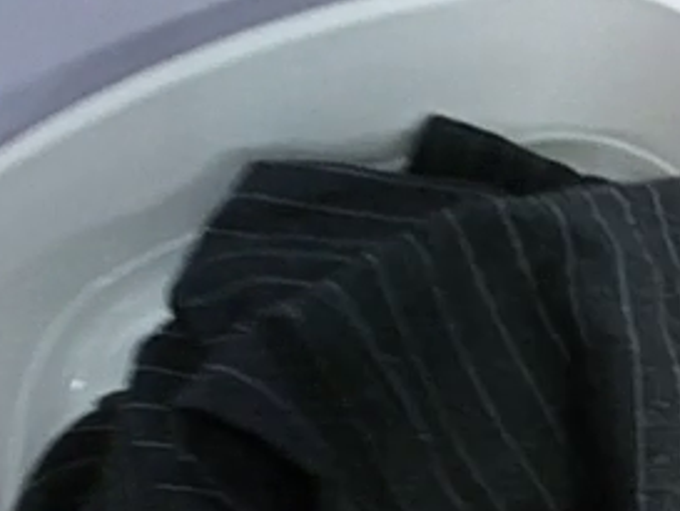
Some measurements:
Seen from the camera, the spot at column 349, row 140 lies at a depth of 25 centimetres.
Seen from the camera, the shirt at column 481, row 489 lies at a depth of 18 centimetres.
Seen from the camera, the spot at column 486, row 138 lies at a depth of 23 centimetres.
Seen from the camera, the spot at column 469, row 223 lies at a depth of 19 centimetres.
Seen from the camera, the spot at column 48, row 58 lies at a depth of 33 centimetres.
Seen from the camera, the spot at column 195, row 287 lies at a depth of 23 centimetres.
